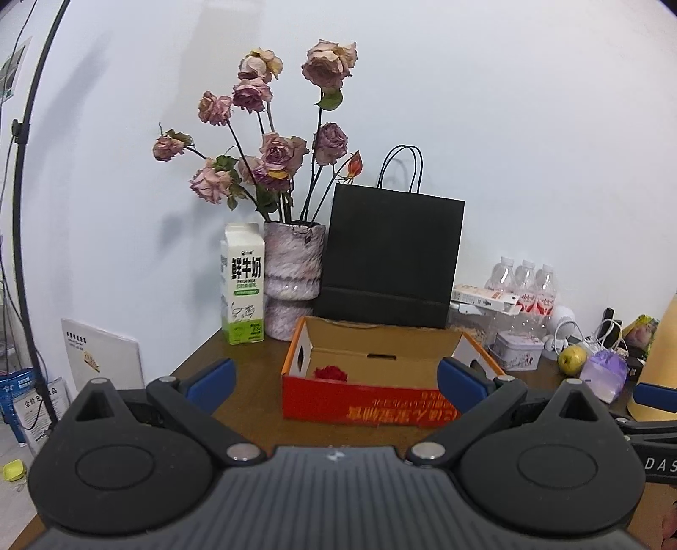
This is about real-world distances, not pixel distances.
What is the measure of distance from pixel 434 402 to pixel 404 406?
4.1 cm

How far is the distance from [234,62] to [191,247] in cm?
49.0

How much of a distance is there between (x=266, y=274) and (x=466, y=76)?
64.6 centimetres

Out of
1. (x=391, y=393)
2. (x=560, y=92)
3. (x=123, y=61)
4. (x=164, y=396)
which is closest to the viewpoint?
(x=164, y=396)

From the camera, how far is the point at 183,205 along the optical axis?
71.5 cm

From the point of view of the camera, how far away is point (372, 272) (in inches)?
23.55

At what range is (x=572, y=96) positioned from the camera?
0.551 meters

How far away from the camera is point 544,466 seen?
45 mm

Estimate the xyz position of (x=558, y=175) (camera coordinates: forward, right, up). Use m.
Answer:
(0.609, 0.552, 0.263)

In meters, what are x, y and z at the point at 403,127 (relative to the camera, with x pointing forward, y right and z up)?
(0.631, 0.148, 0.343)

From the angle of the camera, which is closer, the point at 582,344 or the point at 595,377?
the point at 595,377

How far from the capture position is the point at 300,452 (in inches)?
2.30

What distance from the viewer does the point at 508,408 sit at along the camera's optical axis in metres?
0.074

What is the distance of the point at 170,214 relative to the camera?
724mm

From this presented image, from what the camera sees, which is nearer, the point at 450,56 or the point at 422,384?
the point at 422,384

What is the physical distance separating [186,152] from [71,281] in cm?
63.3

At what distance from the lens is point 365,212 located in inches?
22.82

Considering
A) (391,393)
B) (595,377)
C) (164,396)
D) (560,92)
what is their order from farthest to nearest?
(560,92), (595,377), (391,393), (164,396)

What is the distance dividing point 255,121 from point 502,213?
2.008 ft

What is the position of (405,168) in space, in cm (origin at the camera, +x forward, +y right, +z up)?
(65.2, 15.2, 24.9)

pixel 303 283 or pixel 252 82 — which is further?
pixel 303 283

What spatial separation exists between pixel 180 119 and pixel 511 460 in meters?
0.884

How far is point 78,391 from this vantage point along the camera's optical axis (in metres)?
0.909
